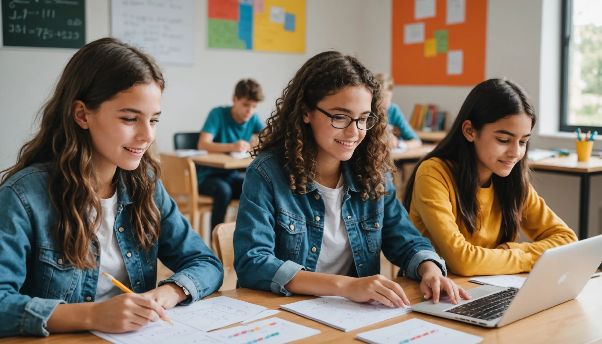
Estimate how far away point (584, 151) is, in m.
3.50
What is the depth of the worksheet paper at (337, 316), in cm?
116.9
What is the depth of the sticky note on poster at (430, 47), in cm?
530.1
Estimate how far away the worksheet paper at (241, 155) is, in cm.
387.7
